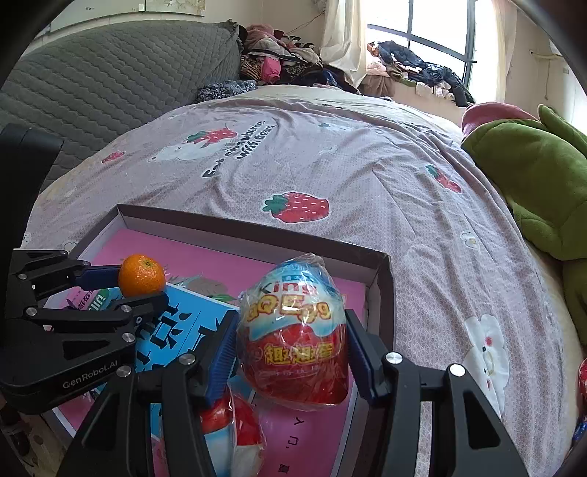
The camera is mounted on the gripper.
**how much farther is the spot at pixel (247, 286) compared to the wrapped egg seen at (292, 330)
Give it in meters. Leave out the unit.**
0.089

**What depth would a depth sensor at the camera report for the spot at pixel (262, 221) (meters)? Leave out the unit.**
0.234

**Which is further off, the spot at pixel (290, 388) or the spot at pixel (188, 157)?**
spot at pixel (188, 157)

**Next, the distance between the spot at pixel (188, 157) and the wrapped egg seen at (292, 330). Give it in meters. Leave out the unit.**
0.365

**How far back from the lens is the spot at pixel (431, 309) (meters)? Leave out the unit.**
0.160

